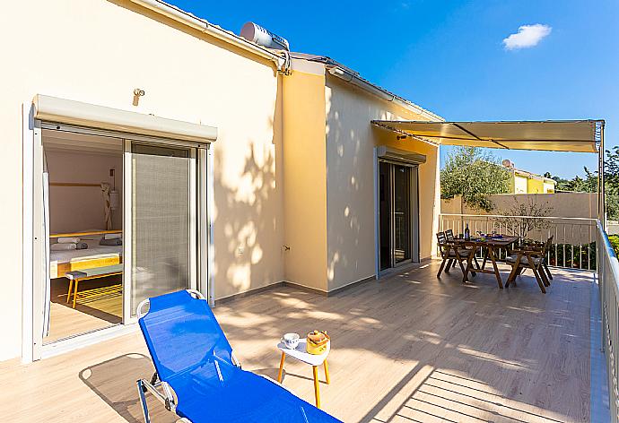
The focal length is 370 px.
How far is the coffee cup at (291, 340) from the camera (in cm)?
328.9
